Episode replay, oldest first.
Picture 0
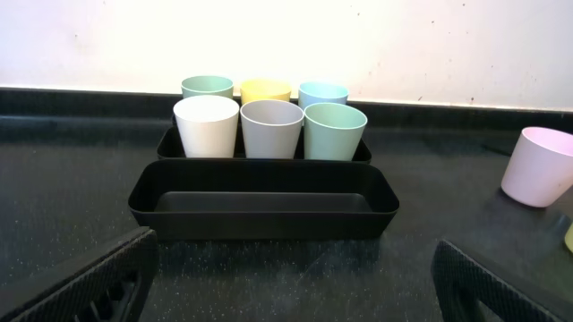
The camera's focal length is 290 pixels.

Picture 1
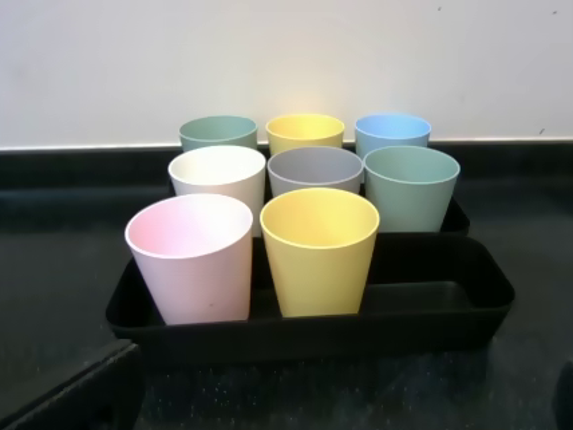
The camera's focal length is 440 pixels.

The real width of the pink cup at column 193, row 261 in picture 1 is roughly 3 inches.
